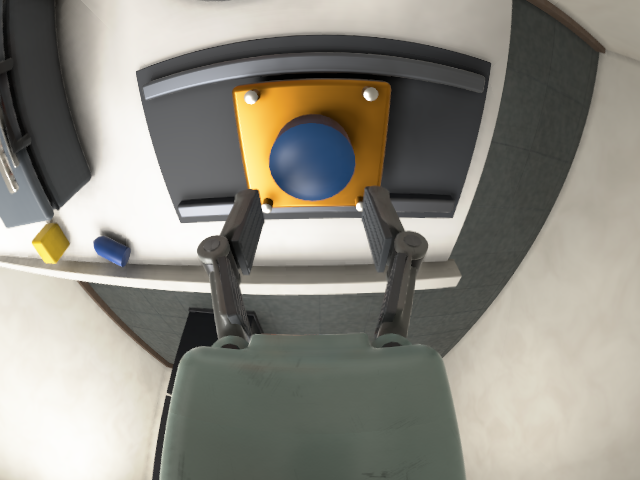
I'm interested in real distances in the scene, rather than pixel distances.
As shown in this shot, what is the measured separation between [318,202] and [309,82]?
0.083m

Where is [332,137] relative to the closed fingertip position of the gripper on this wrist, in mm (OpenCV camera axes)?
(11, -39, -17)

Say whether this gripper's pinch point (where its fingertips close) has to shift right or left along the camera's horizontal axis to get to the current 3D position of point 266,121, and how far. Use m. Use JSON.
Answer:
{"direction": "left", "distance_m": 0.028}

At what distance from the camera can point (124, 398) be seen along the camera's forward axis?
2.058 meters

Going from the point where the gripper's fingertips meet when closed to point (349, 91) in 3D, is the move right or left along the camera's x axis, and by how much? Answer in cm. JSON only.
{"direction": "right", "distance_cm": 2.1}

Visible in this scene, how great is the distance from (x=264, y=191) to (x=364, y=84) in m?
0.097

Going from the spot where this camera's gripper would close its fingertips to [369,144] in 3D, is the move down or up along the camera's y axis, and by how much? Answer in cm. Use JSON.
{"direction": "up", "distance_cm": 4.6}

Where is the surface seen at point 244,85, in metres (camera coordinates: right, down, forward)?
(-0.044, -0.090, 0.120)

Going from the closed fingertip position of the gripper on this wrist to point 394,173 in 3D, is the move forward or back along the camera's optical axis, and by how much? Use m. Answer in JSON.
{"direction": "forward", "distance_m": 0.053}

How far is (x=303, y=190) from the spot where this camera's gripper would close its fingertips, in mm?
16

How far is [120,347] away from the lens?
7.444ft

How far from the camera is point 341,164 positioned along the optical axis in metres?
0.127

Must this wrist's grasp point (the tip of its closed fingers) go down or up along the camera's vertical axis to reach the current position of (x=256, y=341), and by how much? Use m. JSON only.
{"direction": "down", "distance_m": 0.041}

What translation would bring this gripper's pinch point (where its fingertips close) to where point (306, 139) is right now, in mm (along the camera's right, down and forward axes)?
(-3, -37, -18)

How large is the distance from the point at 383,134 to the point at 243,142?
3.45 inches

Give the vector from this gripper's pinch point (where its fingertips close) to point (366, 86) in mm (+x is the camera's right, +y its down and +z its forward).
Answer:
(30, -73, -16)

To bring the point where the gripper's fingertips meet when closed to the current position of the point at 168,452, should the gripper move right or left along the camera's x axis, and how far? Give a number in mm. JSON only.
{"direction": "left", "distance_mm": 29}

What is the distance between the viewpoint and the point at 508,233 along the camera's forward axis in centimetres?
144.1

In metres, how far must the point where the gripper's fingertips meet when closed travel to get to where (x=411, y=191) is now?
0.108

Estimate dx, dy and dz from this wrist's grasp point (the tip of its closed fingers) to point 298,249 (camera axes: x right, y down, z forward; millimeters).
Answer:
(-18, 23, 113)
